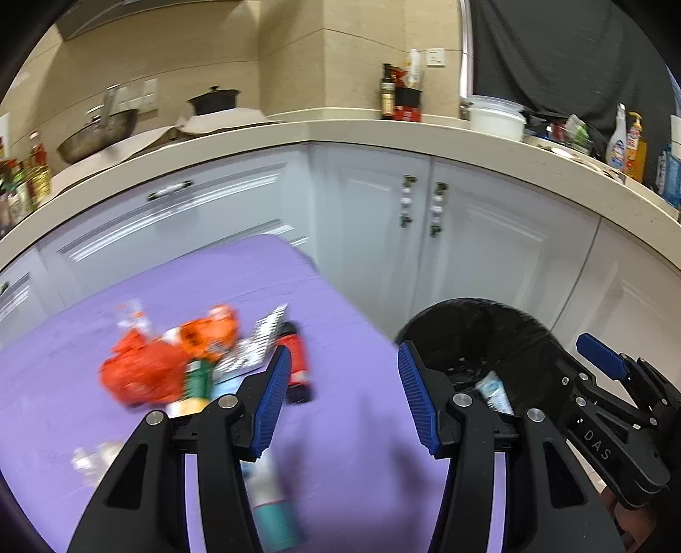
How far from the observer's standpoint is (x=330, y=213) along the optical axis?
2.510ft

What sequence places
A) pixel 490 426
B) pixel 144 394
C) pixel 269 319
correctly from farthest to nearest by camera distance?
pixel 269 319
pixel 144 394
pixel 490 426

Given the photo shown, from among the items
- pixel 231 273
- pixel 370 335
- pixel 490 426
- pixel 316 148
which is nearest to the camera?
pixel 490 426

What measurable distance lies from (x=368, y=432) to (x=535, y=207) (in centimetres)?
42.2

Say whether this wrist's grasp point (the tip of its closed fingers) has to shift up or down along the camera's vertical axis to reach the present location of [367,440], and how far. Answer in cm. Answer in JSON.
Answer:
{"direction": "down", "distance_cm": 6.6}

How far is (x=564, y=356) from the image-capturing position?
10.46 inches

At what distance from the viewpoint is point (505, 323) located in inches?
14.32

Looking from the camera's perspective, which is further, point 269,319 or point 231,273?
point 231,273

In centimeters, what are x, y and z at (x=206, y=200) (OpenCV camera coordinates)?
(-34.5, -21.3, 56.0)

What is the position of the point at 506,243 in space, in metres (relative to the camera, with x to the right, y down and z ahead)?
(0.296, -0.080, 0.409)

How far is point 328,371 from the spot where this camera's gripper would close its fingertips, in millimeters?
73

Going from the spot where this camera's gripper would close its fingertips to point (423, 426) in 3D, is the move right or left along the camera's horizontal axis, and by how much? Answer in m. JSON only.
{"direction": "right", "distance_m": 0.026}

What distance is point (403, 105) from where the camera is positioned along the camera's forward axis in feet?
2.593

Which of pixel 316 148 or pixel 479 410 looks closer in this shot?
pixel 479 410

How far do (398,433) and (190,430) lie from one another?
133mm

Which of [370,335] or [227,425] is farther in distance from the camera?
[370,335]

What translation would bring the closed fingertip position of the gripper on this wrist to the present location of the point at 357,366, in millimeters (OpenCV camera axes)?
(10, 28, 70)

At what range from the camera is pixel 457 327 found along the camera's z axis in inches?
15.38

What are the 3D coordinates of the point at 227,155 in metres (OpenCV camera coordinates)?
(-0.286, -0.320, 0.531)

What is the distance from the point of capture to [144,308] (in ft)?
0.830

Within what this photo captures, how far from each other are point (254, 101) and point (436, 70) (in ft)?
2.673

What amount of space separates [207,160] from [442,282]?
621mm

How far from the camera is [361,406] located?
17.1 cm

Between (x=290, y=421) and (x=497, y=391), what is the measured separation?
0.347 m

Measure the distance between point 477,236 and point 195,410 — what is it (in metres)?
0.506

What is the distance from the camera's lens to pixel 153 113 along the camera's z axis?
2.150 ft

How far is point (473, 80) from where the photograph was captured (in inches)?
28.07
